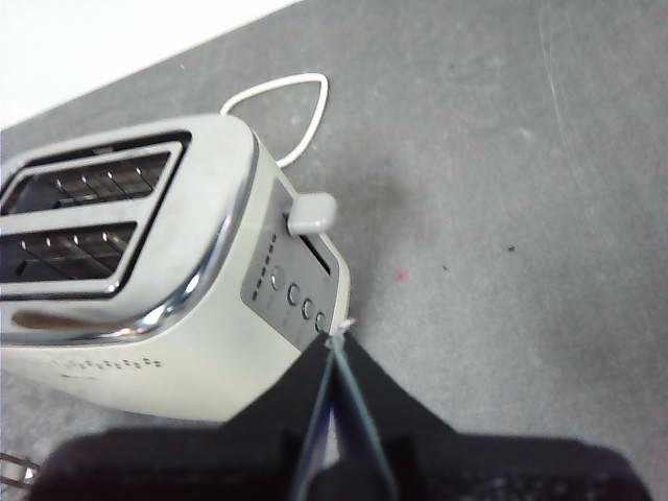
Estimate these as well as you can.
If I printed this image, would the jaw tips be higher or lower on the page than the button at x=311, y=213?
Lower
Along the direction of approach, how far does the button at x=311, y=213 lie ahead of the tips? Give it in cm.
15.7 cm
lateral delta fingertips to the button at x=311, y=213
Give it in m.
Left 0.018 m
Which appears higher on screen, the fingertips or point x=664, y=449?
The fingertips
